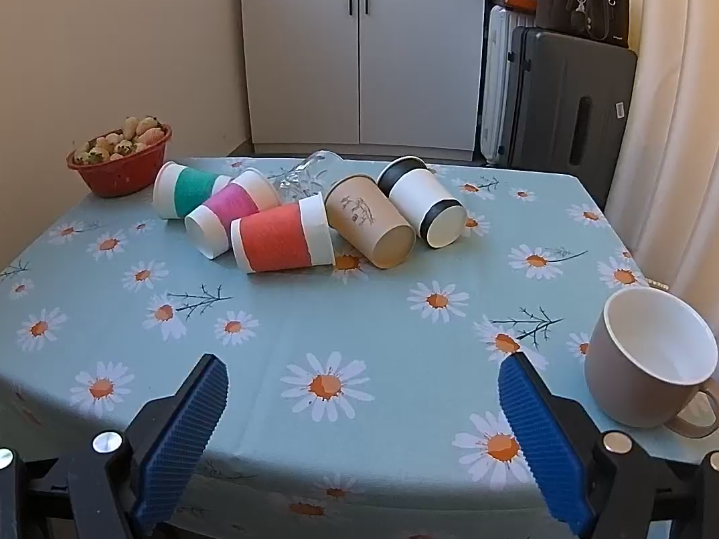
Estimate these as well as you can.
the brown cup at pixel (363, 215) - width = 2.2 inches
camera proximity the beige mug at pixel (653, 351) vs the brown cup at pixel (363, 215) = the beige mug
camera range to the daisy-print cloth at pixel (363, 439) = 9.9 inches
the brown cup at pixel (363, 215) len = 4.1 inches
